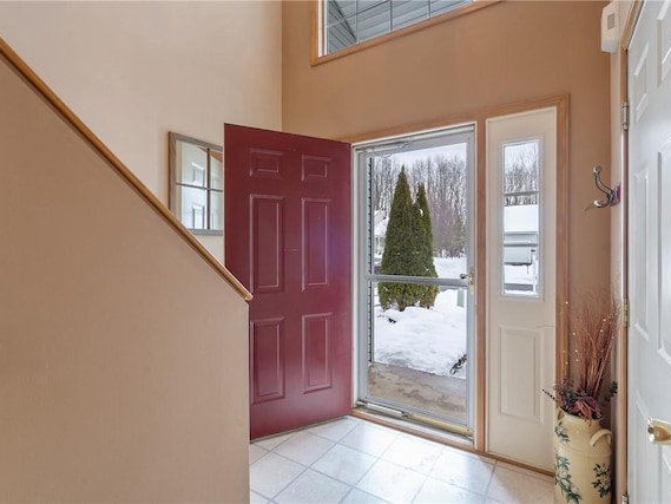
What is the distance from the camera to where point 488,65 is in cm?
212

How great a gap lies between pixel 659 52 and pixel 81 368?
1737 mm

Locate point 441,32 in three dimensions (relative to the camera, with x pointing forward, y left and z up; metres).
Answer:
(2.30, -0.71, 1.47)

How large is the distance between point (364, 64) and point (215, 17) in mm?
1150

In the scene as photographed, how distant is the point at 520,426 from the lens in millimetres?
2026

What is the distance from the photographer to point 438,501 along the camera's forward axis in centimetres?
178

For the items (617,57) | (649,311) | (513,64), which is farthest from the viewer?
(513,64)

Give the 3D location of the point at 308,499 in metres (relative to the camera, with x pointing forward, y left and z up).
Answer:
(1.82, 0.14, -1.29)

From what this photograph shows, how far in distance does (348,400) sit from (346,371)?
23 cm

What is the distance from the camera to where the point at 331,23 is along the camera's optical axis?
2.95 meters

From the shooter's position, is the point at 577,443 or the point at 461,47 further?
the point at 461,47

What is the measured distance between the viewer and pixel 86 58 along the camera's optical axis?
6.34ft

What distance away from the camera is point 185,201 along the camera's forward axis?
2357 mm

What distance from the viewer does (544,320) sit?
1.96 meters

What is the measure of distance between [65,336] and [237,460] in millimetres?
750

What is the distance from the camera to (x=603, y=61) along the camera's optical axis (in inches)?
69.8

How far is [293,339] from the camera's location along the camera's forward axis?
2510 mm

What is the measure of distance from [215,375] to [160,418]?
0.19m

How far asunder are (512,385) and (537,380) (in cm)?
14

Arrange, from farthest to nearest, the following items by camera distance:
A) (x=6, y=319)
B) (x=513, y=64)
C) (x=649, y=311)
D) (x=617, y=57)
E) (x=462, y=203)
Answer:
(x=462, y=203), (x=513, y=64), (x=617, y=57), (x=649, y=311), (x=6, y=319)

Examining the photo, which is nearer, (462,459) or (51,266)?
(51,266)

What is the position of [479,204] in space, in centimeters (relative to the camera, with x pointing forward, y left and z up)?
(213, -90, 29)

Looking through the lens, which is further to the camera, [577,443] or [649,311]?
[577,443]
